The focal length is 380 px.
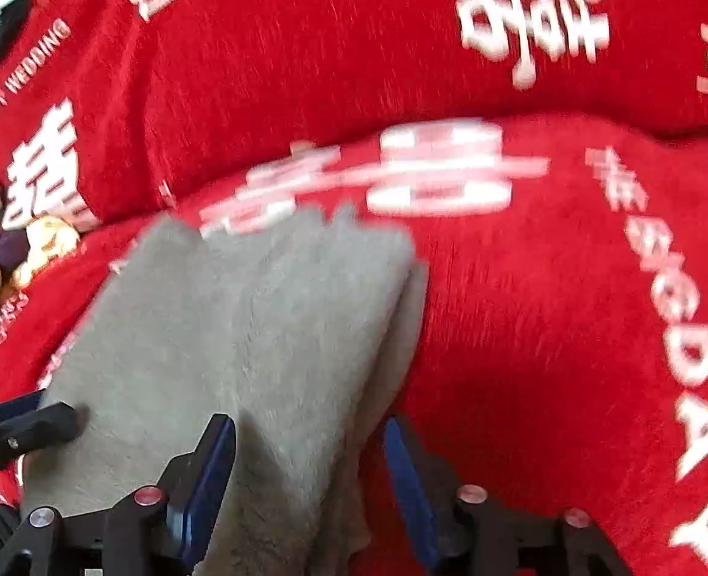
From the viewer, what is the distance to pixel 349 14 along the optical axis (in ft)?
1.108

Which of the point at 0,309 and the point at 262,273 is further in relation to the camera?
the point at 0,309

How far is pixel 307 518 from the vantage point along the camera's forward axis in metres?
0.106

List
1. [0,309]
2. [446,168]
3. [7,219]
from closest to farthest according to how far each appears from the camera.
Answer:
1. [446,168]
2. [0,309]
3. [7,219]

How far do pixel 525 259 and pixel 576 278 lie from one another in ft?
0.116

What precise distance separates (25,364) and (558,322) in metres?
0.594

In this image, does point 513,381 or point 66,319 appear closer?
point 513,381

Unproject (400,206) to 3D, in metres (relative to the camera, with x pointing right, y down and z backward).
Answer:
(0.039, -0.066, -0.298)

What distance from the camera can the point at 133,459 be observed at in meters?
0.133

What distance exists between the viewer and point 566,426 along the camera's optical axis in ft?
0.454

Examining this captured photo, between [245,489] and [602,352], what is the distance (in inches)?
6.83

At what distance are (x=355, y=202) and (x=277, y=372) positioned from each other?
213 millimetres

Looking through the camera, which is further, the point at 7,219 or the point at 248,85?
the point at 7,219

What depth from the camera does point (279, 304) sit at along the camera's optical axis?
0.175 m

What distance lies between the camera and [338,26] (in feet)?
1.142

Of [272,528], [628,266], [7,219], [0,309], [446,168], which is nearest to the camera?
[272,528]

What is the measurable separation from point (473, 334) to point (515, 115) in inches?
13.26

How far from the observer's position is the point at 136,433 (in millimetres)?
143

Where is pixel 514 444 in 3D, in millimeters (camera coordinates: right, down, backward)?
(71, 65, -141)

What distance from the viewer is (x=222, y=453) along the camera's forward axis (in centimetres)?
9.3

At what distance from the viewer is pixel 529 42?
12.13 inches

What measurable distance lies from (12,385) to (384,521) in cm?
52.3

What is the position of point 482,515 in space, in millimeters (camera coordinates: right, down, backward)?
(29, 47, -66)
